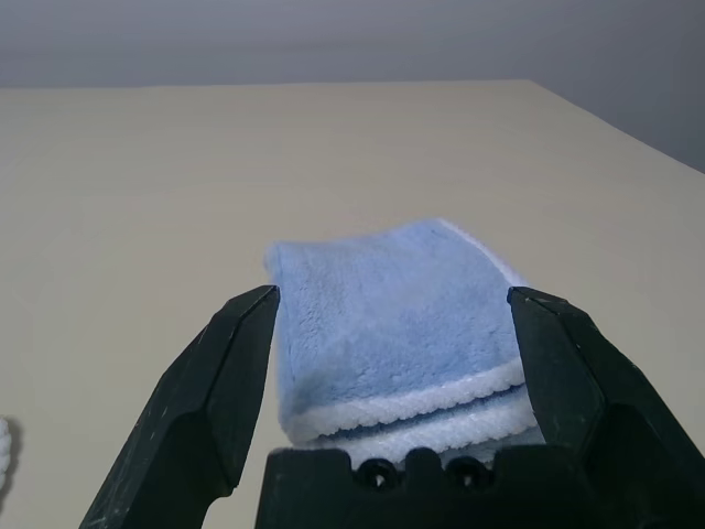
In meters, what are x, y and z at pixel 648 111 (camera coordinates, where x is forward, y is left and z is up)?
(0.912, -0.645, 0.331)

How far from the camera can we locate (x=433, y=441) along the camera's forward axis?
0.508ft

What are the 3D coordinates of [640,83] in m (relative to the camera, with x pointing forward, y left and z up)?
(0.876, -0.604, 0.378)

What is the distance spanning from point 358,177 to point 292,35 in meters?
0.499

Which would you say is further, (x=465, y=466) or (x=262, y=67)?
(x=262, y=67)

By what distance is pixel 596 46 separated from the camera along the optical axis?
832mm

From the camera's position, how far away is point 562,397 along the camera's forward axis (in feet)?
0.298

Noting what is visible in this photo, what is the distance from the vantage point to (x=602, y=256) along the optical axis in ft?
1.061

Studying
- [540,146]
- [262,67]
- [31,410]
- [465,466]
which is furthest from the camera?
[262,67]

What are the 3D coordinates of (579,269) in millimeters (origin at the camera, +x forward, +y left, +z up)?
(309, -168, -2)

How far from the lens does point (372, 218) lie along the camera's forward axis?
1.268 ft

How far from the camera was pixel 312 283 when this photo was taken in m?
0.213

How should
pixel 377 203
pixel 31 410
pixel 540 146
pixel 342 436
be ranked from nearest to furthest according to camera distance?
1. pixel 342 436
2. pixel 31 410
3. pixel 377 203
4. pixel 540 146

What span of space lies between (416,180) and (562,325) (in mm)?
386

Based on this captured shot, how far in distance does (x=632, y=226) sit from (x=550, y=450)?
37.6 centimetres

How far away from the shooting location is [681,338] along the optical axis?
0.798 feet

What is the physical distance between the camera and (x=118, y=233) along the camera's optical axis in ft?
1.205

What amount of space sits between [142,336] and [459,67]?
2.657 ft

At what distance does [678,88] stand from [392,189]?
835 mm

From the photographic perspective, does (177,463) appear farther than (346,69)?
No

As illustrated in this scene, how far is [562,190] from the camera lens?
1.434 ft

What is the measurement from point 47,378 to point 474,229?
0.314m
